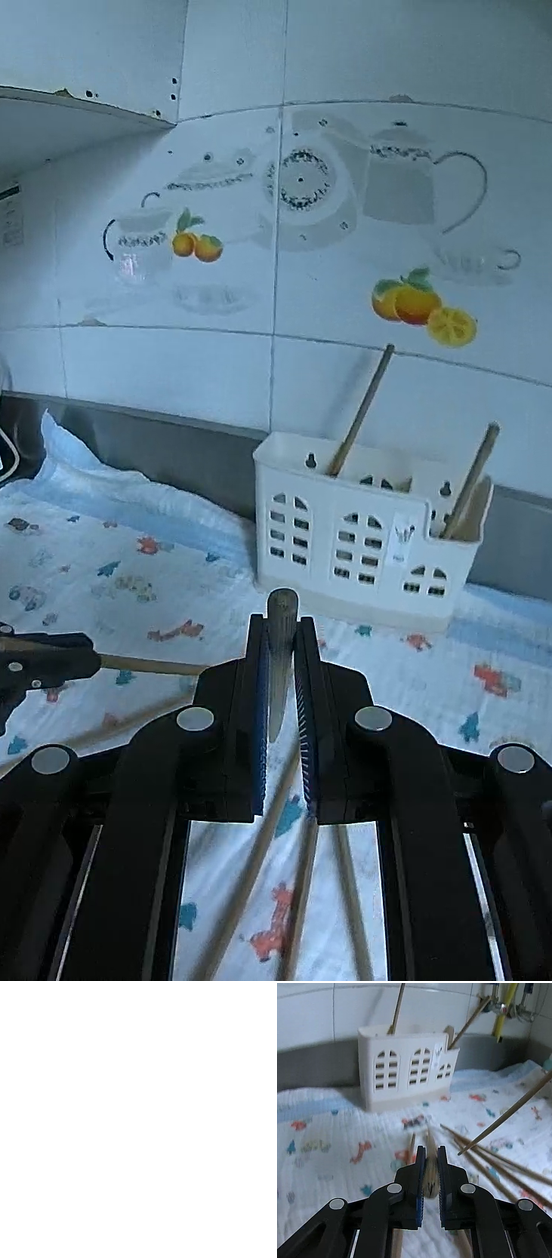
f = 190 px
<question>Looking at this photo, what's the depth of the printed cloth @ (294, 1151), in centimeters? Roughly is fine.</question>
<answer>25 cm.</answer>
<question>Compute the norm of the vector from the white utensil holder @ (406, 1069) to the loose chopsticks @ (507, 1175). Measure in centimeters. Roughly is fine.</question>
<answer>23 cm.</answer>
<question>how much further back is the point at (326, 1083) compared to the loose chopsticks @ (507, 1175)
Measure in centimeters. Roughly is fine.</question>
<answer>12 cm.</answer>
